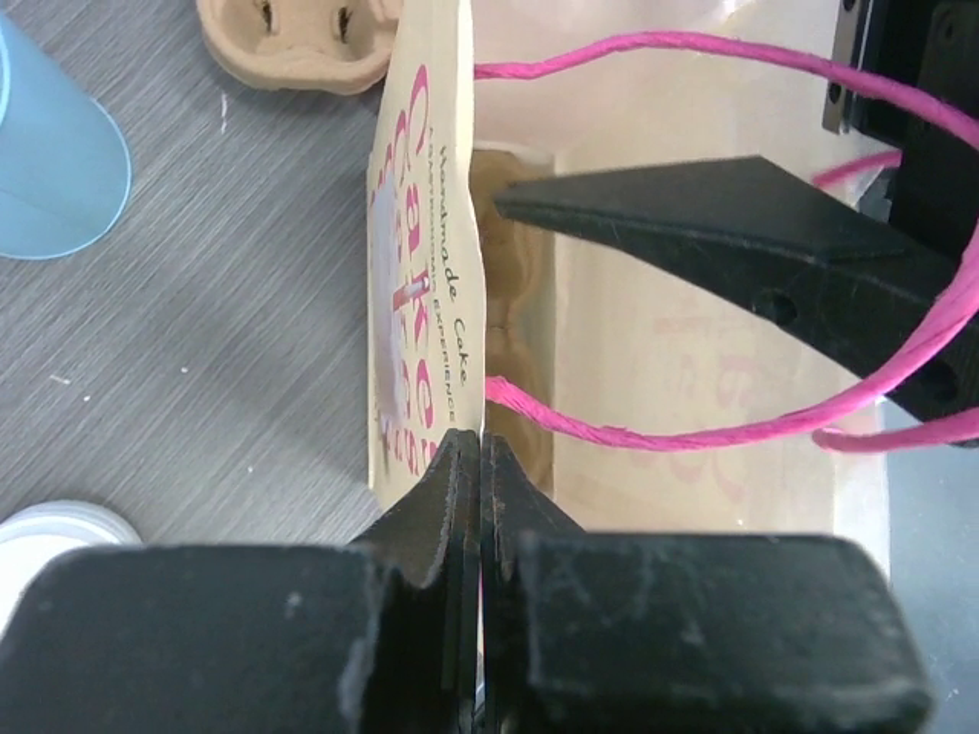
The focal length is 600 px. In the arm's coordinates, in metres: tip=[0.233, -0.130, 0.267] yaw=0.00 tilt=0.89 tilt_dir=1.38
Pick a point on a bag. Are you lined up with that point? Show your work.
Bag: at (439, 309)
Where the gripper would land if lowered vertically: (396, 396)
Error right in the picture ≈ -0.008 m (as if seen from straight overhead; perspective puts the point's pixel right of the landing spot)
Error up in the picture ≈ 0.034 m
Picture right, in the arm's axes = (cos(yaw), sin(yaw)) = (cos(0.00), sin(0.00)) = (1.000, 0.000)
Picture up, in the arm's axes = (-sin(yaw), cos(yaw)) = (0.000, 1.000)
Move = error right · picture right + error up · picture up = -0.008 · (1.000, 0.000) + 0.034 · (0.000, 1.000) = (-0.008, 0.034) m
Target = tip + move = (0.233, -0.130) + (-0.008, 0.034) = (0.225, -0.096) m
Length of the move = √((-0.008)² + 0.034²) = 0.035 m
Lined up (within 0.02 m)? 0.035 ≥ 0.02, so no
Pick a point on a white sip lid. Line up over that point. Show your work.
White sip lid: at (46, 531)
Where the gripper would land if lowered vertically: (396, 396)
Error right in the picture ≈ -0.192 m
Error up in the picture ≈ -0.070 m
Picture right, in the arm's axes = (cos(yaw), sin(yaw)) = (cos(0.00), sin(0.00)) = (1.000, 0.000)
Picture up, in the arm's axes = (-sin(yaw), cos(yaw)) = (0.000, 1.000)
Move = error right · picture right + error up · picture up = -0.192 · (1.000, 0.000) + (-0.070) · (0.000, 1.000) = (-0.192, -0.070) m
Target = tip + move = (0.233, -0.130) + (-0.192, -0.070) = (0.041, -0.200) m
Length of the move = √((-0.192)² + (-0.070)²) = 0.204 m
Already lined up (within 0.02 m)? 0.204 ≥ 0.02, so no
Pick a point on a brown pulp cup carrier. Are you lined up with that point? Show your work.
Brown pulp cup carrier: at (273, 45)
Where the gripper would land if lowered vertically: (396, 396)
Error right in the picture ≈ -0.074 m
Error up in the picture ≈ 0.209 m
Picture right, in the arm's axes = (cos(yaw), sin(yaw)) = (cos(0.00), sin(0.00)) = (1.000, 0.000)
Picture up, in the arm's axes = (-sin(yaw), cos(yaw)) = (0.000, 1.000)
Move = error right · picture right + error up · picture up = -0.074 · (1.000, 0.000) + 0.209 · (0.000, 1.000) = (-0.074, 0.209) m
Target = tip + move = (0.233, -0.130) + (-0.074, 0.209) = (0.159, 0.079) m
Length of the move = √((-0.074)² + 0.209²) = 0.222 m
Lined up (within 0.02 m)? 0.222 ≥ 0.02, so no
